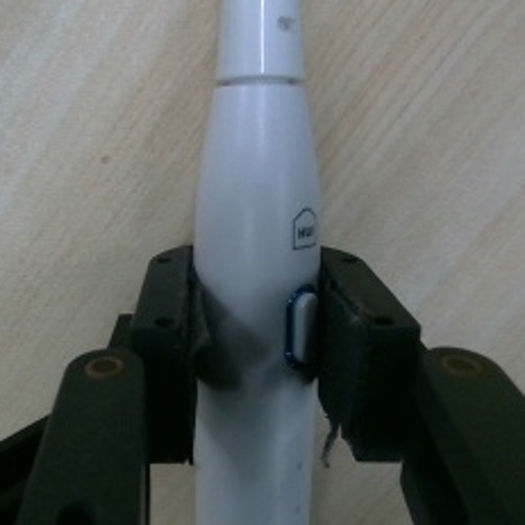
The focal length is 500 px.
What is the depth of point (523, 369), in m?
0.12
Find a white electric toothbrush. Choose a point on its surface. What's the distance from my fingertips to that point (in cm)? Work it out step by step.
Where the fingertips would meet: at (255, 285), depth ≈ 11.4 cm
White electric toothbrush: at (257, 189), depth ≈ 7.2 cm
Ahead = object depth − fingertip depth = 7.2 − 11.4 = -4.2 cm
Right of the fingertips ≈ -0.3 cm
Down from the fingertips ≈ -1.7 cm
Distance = √(ahead² + right² + down²) = √((-4.2)² + (-0.3)² + (-1.7)²) = 4.5 cm
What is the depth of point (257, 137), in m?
0.07
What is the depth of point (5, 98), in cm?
9.8
